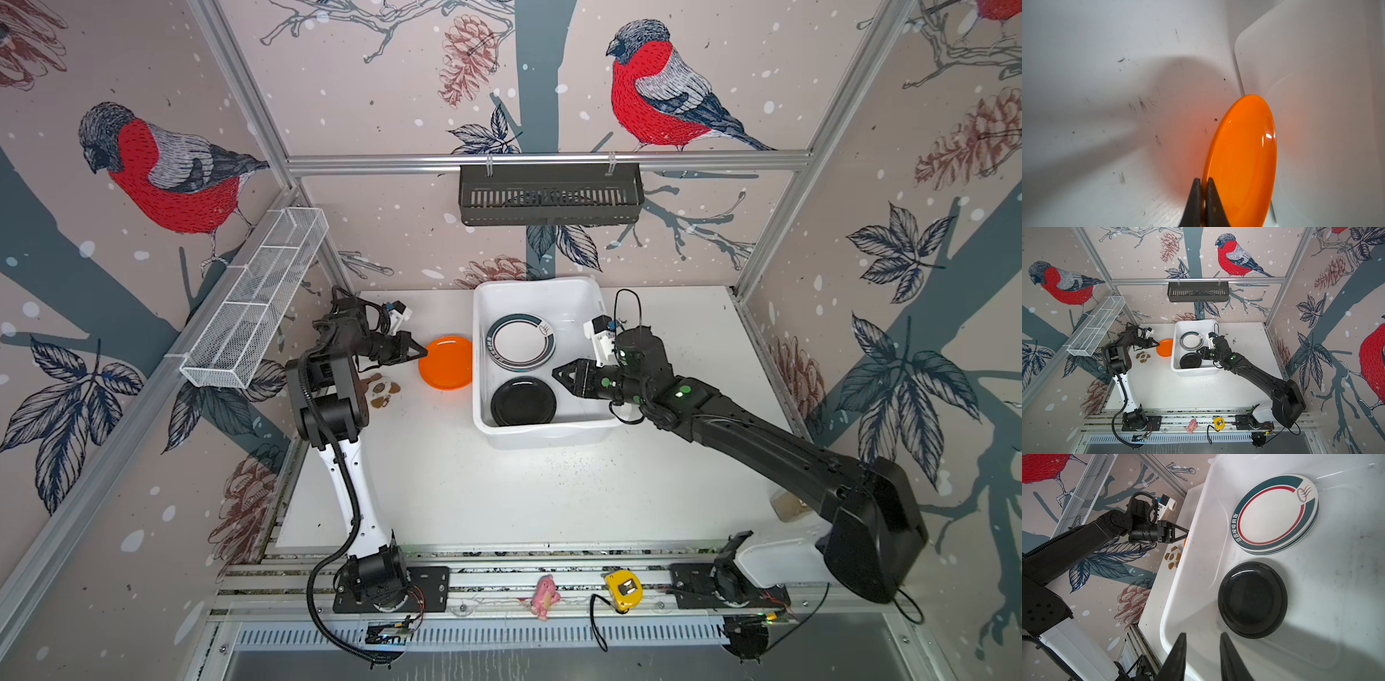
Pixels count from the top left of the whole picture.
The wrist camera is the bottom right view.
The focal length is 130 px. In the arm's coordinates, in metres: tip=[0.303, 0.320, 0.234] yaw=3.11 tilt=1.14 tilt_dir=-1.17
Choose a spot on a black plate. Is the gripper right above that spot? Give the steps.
Black plate: at (1252, 599)
Where the gripper would land: (1280, 638)
Gap right in the image ≈ -0.032 m
Gap up in the image ≈ 0.073 m
Image right, in the arm's axes = (cos(yaw), sin(yaw)) = (cos(3.11), sin(3.11)) = (-1.000, 0.032)
Image up, in the arm's axes = (-sin(yaw), cos(yaw)) = (-0.032, -1.000)
Move = gap right · image right + gap up · image up = -0.032 · (-1.000, 0.032) + 0.073 · (-0.032, -1.000) = (0.030, -0.074) m
Target = tip + move = (0.303, 0.320) + (0.030, -0.074) = (0.333, 0.246) m
Distance to move = √(0.030² + (-0.074)²) = 0.080 m
Lined up (within 0.02 m)? 0.080 ≥ 0.02, so no
